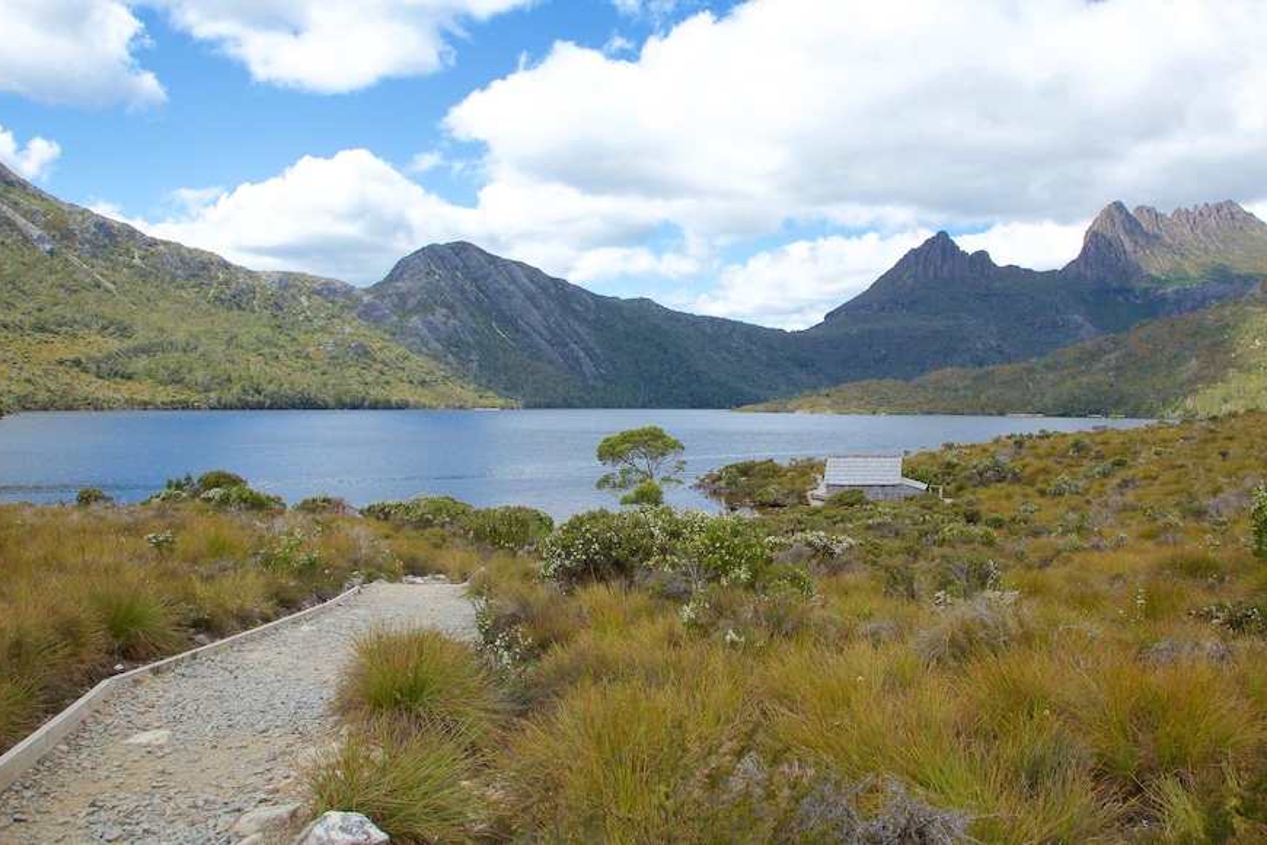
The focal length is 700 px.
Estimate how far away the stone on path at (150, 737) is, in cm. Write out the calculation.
Edges: (125, 740), (168, 740)
Physical size ≈ 35.1 cm
Apparent size = 168 - 125 = 43 px
Depth = focal length * physical size / apparent size = 700 * 35.1 / 43 = 571.4 cm
